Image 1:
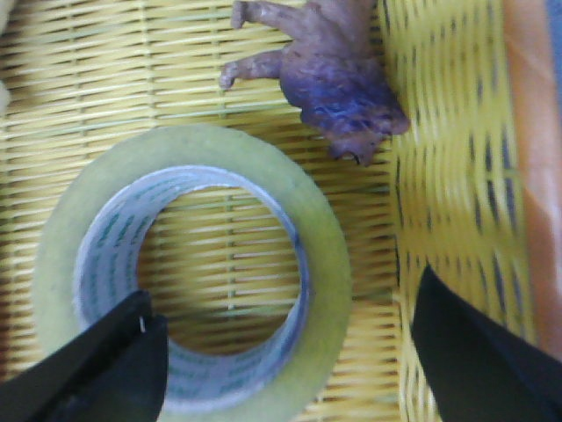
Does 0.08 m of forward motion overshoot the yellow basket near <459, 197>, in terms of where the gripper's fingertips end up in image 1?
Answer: Yep.
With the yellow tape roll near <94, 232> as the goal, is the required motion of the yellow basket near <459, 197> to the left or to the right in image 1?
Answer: left
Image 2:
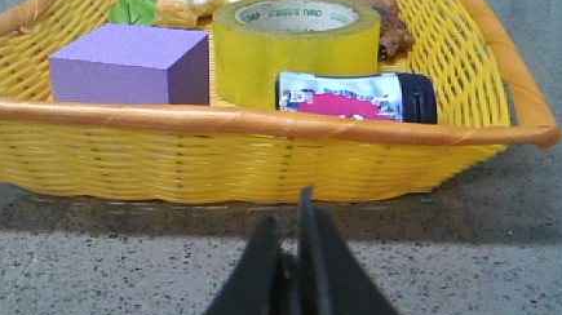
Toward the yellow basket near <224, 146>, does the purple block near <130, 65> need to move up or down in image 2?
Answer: down
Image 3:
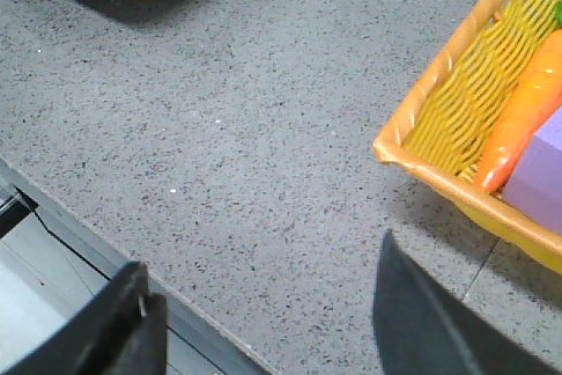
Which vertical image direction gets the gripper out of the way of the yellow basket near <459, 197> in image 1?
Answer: down
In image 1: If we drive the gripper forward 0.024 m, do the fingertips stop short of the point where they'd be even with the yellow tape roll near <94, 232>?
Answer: Yep.
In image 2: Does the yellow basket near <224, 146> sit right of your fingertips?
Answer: Nope.
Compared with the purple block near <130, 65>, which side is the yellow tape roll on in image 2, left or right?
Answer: right
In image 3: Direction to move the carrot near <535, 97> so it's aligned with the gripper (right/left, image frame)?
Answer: left
